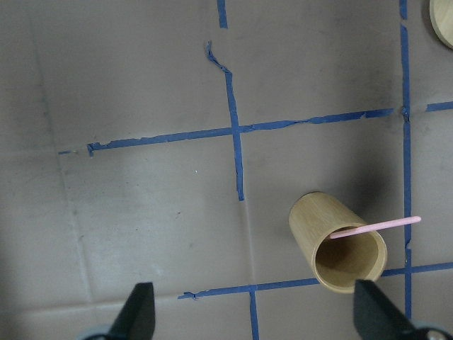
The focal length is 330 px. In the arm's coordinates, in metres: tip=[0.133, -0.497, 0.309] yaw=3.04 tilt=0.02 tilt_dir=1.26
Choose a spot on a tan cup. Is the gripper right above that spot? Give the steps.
Tan cup: pixel (338, 261)
Where the gripper would land: (238, 186)
Error right in the picture ≈ 0.126 m
Error up in the picture ≈ -0.090 m
Picture right, in the arm's axes = (cos(yaw), sin(yaw)) = (cos(3.04), sin(3.04)) = (-0.995, 0.101)
Picture up, in the arm's axes = (-sin(yaw), cos(yaw)) = (-0.101, -0.995)
Move = error right × picture right + error up × picture up = 0.126 × (-0.995, 0.101) + (-0.090) × (-0.101, -0.995) = (-0.116, 0.102) m
Target = tip + move = (0.133, -0.497) + (-0.116, 0.102) = (0.017, -0.395) m
Length of the move = √((-0.116)² + 0.102²) = 0.154 m
Lined up (within 0.02 m)? 0.154 ≥ 0.02, so no
